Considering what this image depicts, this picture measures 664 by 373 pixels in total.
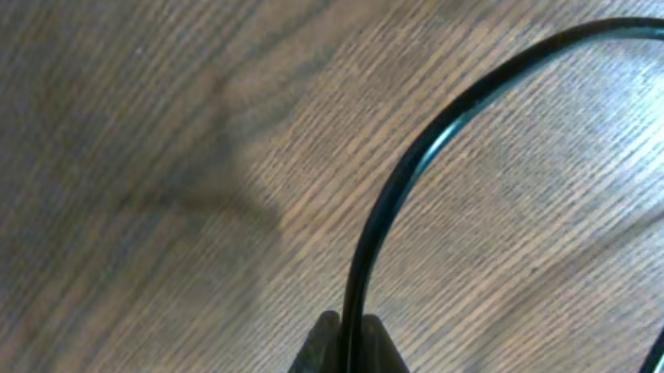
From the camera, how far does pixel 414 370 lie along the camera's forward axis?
0.468ft

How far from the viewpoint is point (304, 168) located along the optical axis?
0.13 m

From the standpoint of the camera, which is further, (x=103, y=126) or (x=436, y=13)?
(x=103, y=126)

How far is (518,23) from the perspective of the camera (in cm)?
10.6

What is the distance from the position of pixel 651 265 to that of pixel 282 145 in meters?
0.10

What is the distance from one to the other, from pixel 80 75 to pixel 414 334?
0.12m

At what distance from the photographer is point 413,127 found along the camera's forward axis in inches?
4.65

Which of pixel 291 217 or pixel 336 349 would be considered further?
pixel 291 217

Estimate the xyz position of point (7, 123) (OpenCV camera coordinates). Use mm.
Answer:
(-94, -18, 139)

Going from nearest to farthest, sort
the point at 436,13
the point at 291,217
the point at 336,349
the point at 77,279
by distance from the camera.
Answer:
1. the point at 336,349
2. the point at 436,13
3. the point at 291,217
4. the point at 77,279

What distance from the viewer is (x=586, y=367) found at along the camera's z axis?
0.435 ft

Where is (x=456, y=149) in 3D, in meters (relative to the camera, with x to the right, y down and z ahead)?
(0.032, -0.009, 0.118)

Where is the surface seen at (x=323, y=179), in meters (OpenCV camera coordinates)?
(-0.002, -0.002, 0.127)

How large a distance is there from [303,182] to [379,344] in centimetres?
5.9

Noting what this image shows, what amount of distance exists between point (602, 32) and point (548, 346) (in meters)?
0.09

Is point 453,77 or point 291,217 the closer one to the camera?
point 453,77

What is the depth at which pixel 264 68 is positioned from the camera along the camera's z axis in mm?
120

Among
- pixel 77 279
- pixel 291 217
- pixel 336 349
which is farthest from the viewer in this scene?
pixel 77 279

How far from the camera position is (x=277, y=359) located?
0.492 feet

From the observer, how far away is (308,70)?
4.65 inches

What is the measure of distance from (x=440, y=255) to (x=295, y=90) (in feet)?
0.19

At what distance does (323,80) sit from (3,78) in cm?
9.2

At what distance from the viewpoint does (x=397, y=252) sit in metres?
0.13
